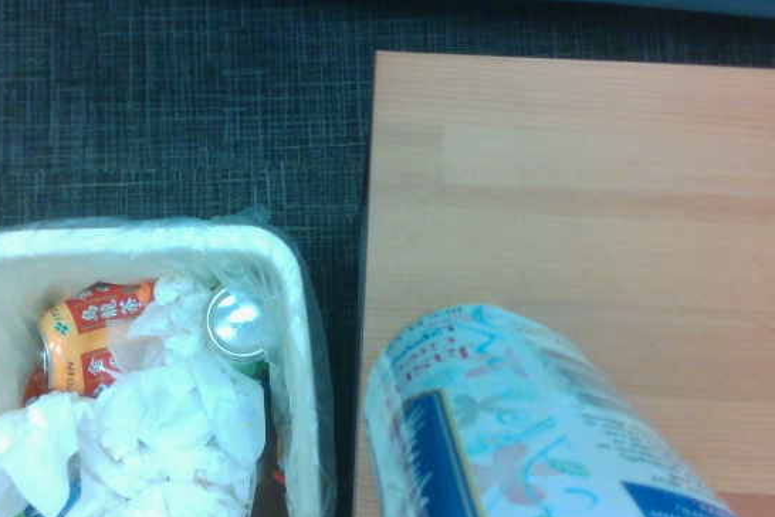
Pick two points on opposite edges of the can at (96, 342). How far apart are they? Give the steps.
True size ≈ 8.9 cm
Edges: (95, 283), (98, 392)
Apparent size = sqrt((98 - 95)^2 + (392 - 283)^2) = 109 px
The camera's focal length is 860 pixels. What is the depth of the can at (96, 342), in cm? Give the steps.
Distance = focal length * true size / apparent size = 860 * 8.9 / 109 = 70.2 cm
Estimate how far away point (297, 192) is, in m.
0.892
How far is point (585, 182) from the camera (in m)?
0.441
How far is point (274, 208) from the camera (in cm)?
88.9
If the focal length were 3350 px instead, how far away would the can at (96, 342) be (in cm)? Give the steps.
Distance = focal length * true size / apparent size = 3350 * 8.9 / 109 = 273.5 cm
